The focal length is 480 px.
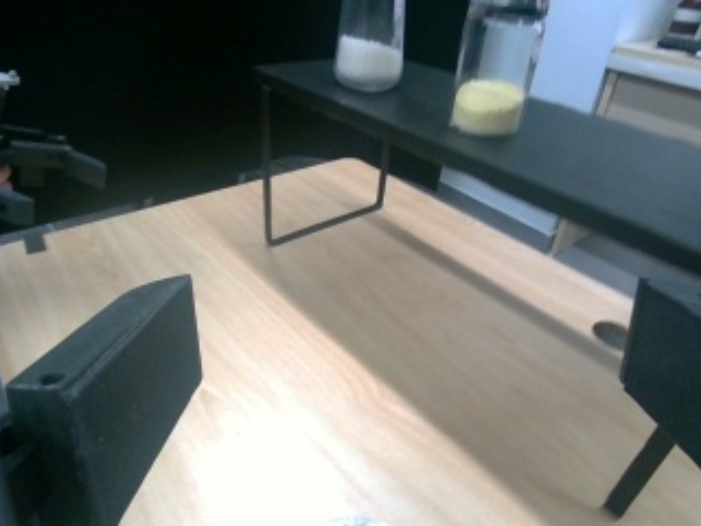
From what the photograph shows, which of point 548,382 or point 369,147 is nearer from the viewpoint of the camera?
point 548,382

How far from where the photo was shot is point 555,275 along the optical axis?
25.36 inches

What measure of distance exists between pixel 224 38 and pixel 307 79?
1.043m

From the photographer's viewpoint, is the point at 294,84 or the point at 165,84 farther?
the point at 165,84

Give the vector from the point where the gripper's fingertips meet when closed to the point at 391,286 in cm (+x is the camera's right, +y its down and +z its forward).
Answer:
(3.9, 2.2, 49.1)

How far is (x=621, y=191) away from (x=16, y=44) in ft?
4.526

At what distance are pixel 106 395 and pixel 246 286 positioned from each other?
530 millimetres

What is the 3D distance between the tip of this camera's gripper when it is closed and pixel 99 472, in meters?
0.070

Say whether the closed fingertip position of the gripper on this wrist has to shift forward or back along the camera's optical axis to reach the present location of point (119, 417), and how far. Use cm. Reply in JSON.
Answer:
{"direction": "back", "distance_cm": 4.2}

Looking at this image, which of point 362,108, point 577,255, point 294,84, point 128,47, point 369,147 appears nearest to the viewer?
point 362,108

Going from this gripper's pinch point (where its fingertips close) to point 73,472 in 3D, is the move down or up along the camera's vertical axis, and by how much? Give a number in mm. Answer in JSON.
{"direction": "down", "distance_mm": 20}

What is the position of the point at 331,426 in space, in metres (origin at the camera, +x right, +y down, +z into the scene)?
(-0.016, 0.143, 0.418)

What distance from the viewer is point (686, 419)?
0.079 m

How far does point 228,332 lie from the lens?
0.518 metres

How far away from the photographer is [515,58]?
1.177 feet

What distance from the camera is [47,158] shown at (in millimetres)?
502

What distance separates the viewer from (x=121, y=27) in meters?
1.254

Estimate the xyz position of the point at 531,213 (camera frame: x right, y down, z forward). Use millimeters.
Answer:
(753, -205, 1960)

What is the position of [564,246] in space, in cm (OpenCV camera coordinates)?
(91.0, -7.0, 199.8)

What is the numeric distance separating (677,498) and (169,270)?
0.575 metres

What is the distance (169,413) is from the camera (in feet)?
0.283

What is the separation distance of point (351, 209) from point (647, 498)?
0.550 meters

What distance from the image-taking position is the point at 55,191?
1489 millimetres

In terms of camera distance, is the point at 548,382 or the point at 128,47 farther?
the point at 128,47

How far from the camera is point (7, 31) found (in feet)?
3.752

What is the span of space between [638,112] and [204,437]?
1.689 metres

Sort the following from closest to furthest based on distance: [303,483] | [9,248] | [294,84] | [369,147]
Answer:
[303,483] < [294,84] < [9,248] < [369,147]
